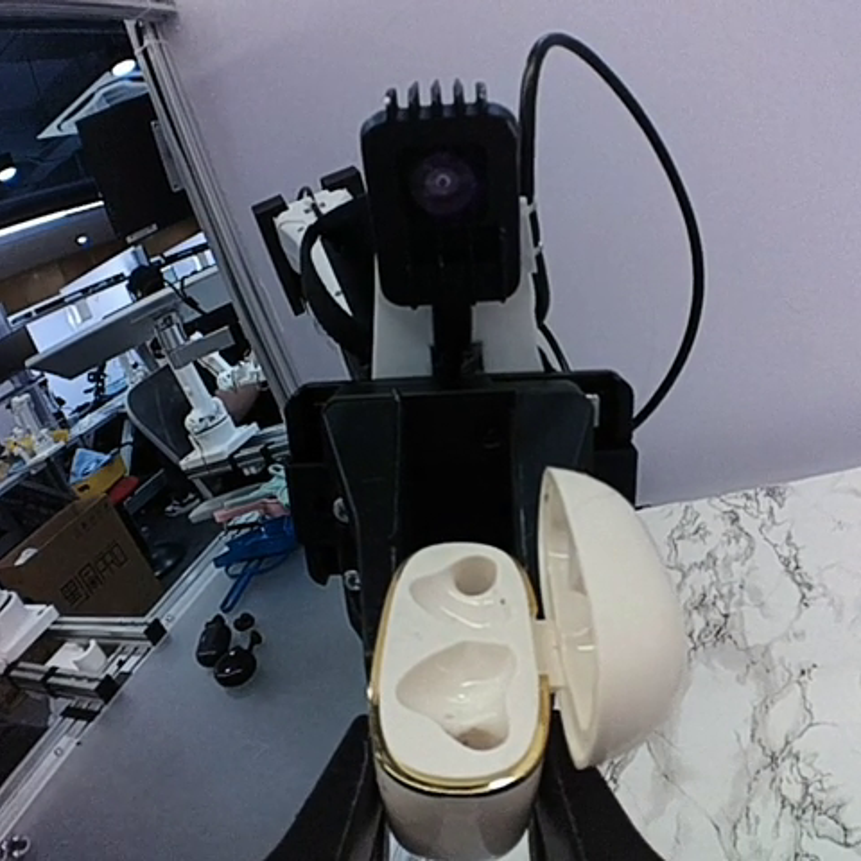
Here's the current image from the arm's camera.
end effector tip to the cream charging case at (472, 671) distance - 0.021 m
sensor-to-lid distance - 0.074 m
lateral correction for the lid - Right
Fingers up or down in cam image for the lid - Up
